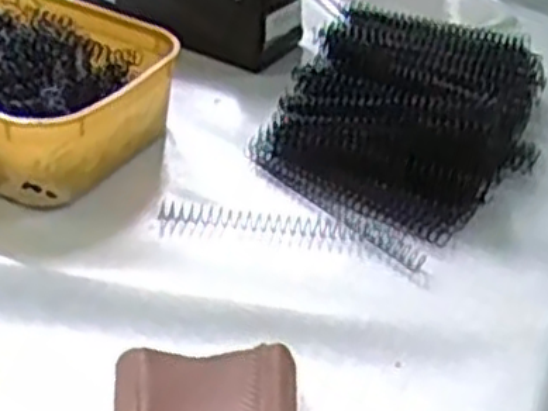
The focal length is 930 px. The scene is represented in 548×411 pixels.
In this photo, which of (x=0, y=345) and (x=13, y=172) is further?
(x=13, y=172)

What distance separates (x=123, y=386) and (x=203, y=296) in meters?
0.089

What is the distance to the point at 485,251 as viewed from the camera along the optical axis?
0.596 m

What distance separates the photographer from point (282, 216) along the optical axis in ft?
1.971

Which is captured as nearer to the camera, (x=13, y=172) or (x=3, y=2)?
(x=13, y=172)

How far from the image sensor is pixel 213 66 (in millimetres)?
780

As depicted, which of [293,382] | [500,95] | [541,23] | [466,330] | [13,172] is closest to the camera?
[293,382]

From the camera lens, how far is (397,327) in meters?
0.526

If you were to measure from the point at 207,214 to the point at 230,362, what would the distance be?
0.461ft

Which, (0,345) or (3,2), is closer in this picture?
(0,345)

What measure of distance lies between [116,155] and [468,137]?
0.236 metres

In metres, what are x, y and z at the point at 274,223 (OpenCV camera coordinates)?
(0.000, 0.011, 0.596)

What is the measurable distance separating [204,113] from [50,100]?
0.142 meters

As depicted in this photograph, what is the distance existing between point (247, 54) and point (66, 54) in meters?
0.169

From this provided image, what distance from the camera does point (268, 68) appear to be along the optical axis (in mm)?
794

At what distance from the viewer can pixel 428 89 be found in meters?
0.645

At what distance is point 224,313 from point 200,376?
59 mm

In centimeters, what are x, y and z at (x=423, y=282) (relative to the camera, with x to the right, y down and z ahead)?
(9.2, 4.7, 56.9)

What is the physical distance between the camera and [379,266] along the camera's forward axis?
22.97 inches

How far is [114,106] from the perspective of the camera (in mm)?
601

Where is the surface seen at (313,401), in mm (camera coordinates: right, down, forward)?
(21, 102, 485)

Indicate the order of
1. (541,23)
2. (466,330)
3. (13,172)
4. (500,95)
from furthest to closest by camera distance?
1. (541,23)
2. (500,95)
3. (13,172)
4. (466,330)

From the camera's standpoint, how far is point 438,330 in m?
0.525
